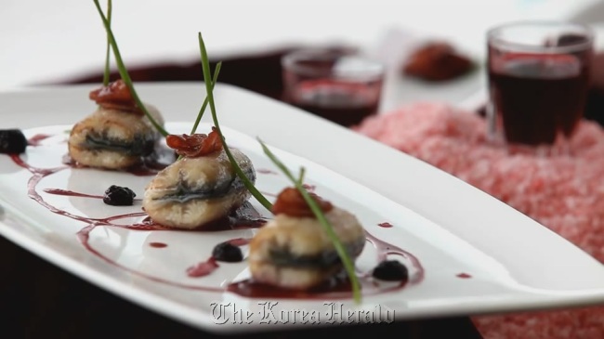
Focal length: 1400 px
Operator: Looking at the picture, what's the actual width of the eel appetizer near 302,243? Give it in cm. Answer in JSON.
Robot: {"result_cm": 4.2}
Operator: How big is the blueberry near 390,271 along its longest side? Give it in cm. Answer in JSON.
Robot: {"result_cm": 1.3}
Operator: Determine whether the glass of dark red juice near 537,82 or the red sun-dried tomato near 297,203 is closer to the camera. Answer in JSON.
Robot: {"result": "red sun-dried tomato"}
Operator: Estimate the physical length of the dried tomato piece near 437,62 from the picture. Give it in cm. Answer in JSON.
Robot: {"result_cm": 4.8}
Operator: Does the glass of dark red juice near 537,82 fit in 10 cm of space side to side? Answer in JSON.
Robot: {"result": true}
Operator: Report the point-to-point distance between the glass of dark red juice near 537,82 and the red sun-dried tomato near 297,203. Give it in cm. Answer in JSON.
Robot: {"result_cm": 30.4}
